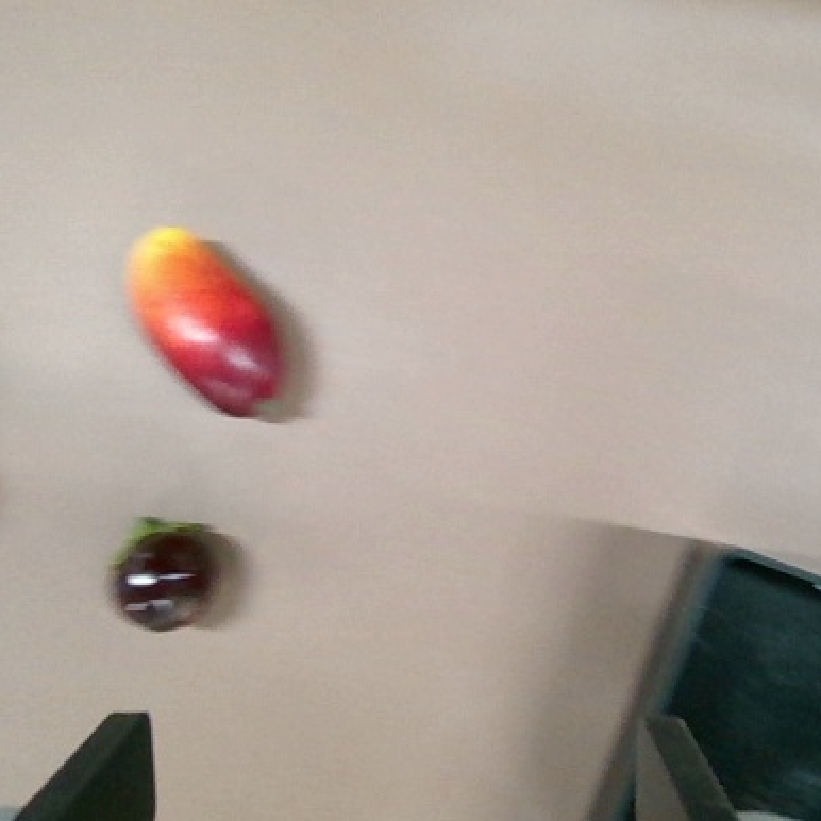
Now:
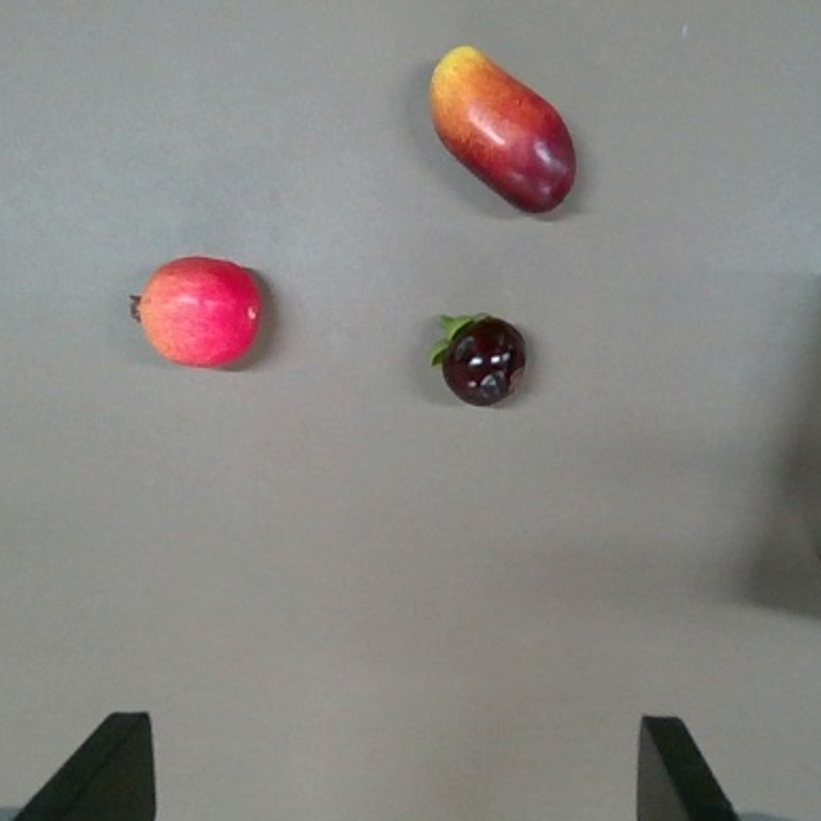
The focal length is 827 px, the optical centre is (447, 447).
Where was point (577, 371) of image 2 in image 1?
[290, 595]
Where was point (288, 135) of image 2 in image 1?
[6, 298]
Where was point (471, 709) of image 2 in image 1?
out of view
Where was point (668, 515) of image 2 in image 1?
[384, 781]
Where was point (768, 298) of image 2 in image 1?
[518, 539]
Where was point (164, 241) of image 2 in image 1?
out of view
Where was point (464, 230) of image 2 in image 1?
[178, 421]
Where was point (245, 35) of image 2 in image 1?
out of view
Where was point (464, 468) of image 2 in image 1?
[157, 689]
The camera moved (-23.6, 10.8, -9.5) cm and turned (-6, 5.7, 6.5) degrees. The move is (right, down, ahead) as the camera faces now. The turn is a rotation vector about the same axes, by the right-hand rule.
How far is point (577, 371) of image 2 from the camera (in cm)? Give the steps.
In image 1: (290, 595)
Lens distortion: small
Corrected for the turn = (290, 595) rotated by (6, -5.7, -6.5) degrees = (219, 531)
Parallax in x = 219 − 577 = -358 px
Pixels from centre = 219 − 447 = -228 px
Depth = (focal length × move right − pixels from centre × move ahead) ÷ parallax = (827 × (-23.6) − (-228) × (-9.5)) ÷ (-358) = (-19517.2 − 2166) ÷ (-358) = -21683.2 ÷ (-358) = 60.6 cm
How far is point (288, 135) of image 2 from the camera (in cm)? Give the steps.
In image 1: (6, 298)
Lens distortion: small
Corrected for the turn = (6, 298) rotated by (6, -5.7, -6.5) degrees = (-138, 255)
Parallax in x = -138 − 288 = -426 px
Pixels from centre = -138 − 447 = -585 px
Depth = (focal length × move right − pixels from centre × move ahead) ÷ parallax = (827 × (-23.6) − (-585) × (-9.5)) ÷ (-426) = (-19517.2 − 5557.5) ÷ (-426) = -25074.7 ÷ (-426) = 58.9 cm
